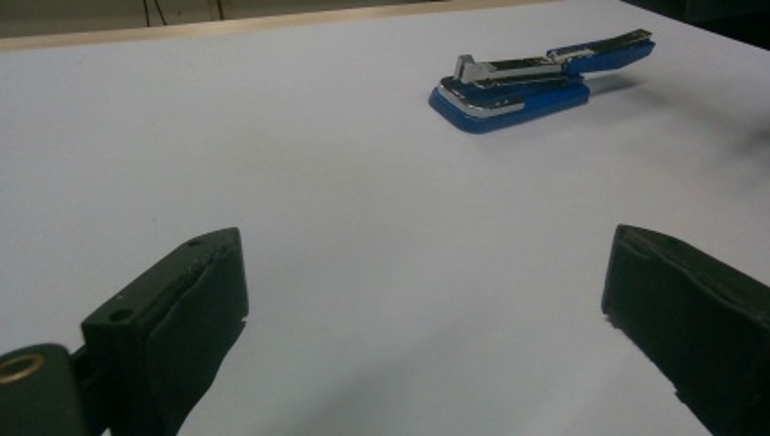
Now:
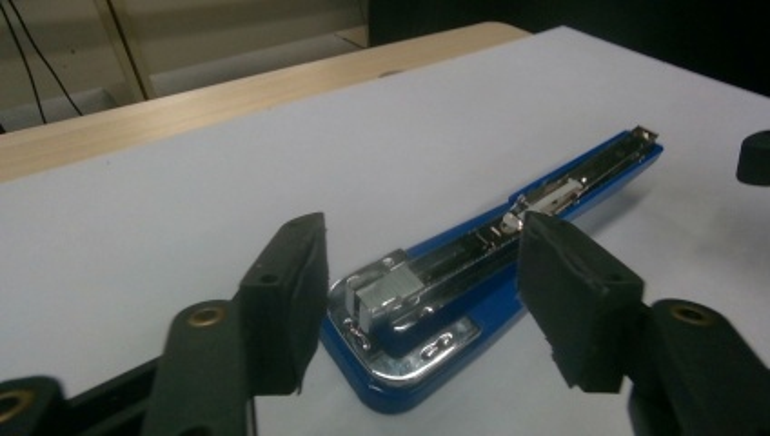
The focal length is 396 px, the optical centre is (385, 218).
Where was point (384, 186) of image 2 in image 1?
hidden
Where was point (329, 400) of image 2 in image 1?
[440, 124]
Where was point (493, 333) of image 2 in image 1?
[531, 110]
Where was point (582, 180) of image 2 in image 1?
[593, 50]
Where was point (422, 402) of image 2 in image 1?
[489, 132]
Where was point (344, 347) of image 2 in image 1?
[449, 102]
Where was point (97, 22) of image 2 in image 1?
out of view
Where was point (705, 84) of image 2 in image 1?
[711, 37]
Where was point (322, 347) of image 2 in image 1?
[434, 109]
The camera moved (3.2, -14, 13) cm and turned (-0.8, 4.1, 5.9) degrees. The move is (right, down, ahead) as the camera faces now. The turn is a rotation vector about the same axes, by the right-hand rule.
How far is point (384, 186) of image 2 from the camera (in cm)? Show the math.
In image 1: hidden, so can't triangulate
Depth by eye ≈ 24.0 cm
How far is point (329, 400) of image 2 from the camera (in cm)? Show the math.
In image 1: (440, 124)
Lens distortion: small
Corrected for the turn = (440, 124) rotated by (0.8, -4.1, -5.9) degrees = (401, 115)
Disparity in y = 115 − 400 = -285 px
Pixels from centre = 115 − 218 = -103 px
Depth = (focal length × move down − pixels from centre × move ahead) / disparity = (396 × (-14) − (-103) × 13) / (-285) = (-5544 − (-1339)) / (-285) = -4205 / (-285) = 14.8 cm
